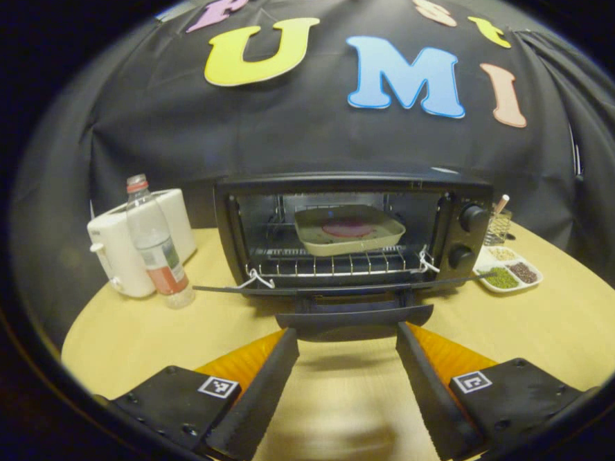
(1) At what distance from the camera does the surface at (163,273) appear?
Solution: 11.3 in.
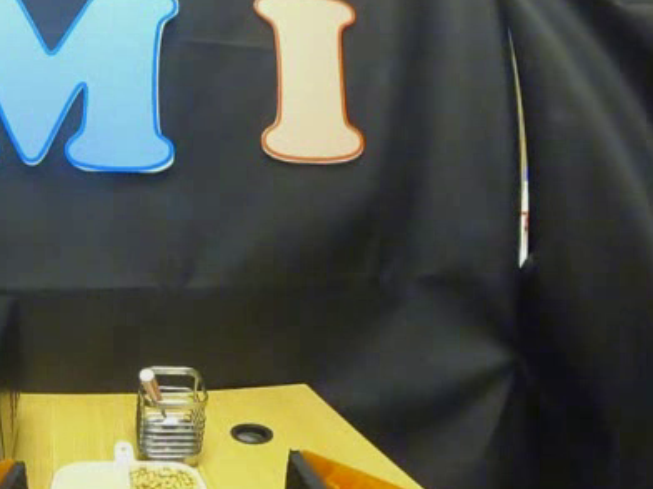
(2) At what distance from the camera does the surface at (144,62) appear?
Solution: 25.8 in.
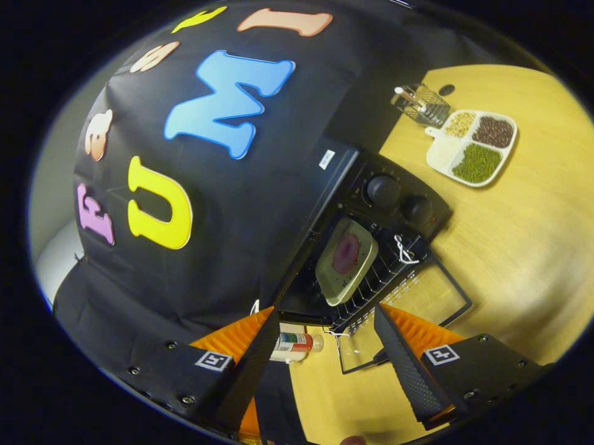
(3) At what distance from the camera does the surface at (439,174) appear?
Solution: 10.8 in.
